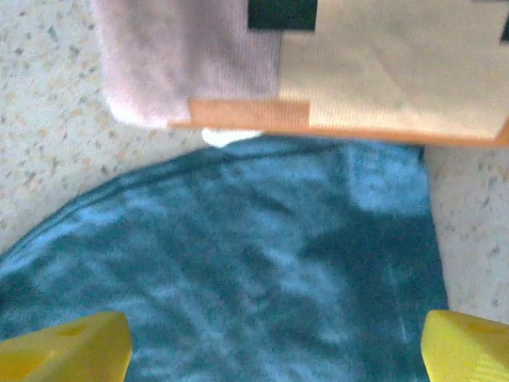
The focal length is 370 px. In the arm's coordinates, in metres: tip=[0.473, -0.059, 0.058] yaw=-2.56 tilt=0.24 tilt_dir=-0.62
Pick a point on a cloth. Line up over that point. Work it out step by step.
Cloth: at (269, 266)
Going straight down, the gripper lands at: (284, 260)
Error right in the picture ~ -0.005 m
Error up in the picture ~ -0.003 m
Picture right, in the arm's axes = (cos(yaw), sin(yaw)) = (cos(-2.56), sin(-2.56)) = (-0.836, -0.549)
Picture up, in the arm's axes = (-sin(yaw), cos(yaw)) = (0.549, -0.836)
Move = error right * picture right + error up * picture up = -0.005 * (-0.836, -0.549) + (-0.003) * (0.549, -0.836) = (0.003, 0.005) m
New position = tip + move = (0.473, -0.059) + (0.003, 0.005) = (0.476, -0.054) m
Length of the move = sqrt(0.003**2 + 0.005**2) = 0.006 m
Lined up to begin with (within 0.02 m)? 0.006 < 0.02, so yes
